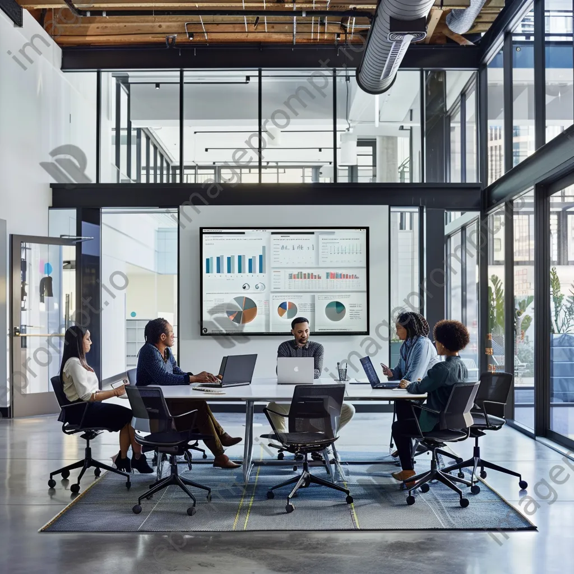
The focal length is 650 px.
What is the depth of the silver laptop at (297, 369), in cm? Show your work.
Edge pixels: (276, 370), (314, 370)
Real span ≈ 32.4 cm
Span in pixels = 314 - 276 = 38 px
Distance = focal length × real span / span in pixels = 650 × 32.4 / 38 = 554.2 cm
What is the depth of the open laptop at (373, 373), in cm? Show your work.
Edge pixels: (359, 359), (393, 389)
Real span ≈ 37.7 cm
Span in pixels = √((393 - 359)² + (389 - 359)²) = 45 px
Distance = focal length × real span / span in pixels = 650 × 37.7 / 45 = 544.6 cm
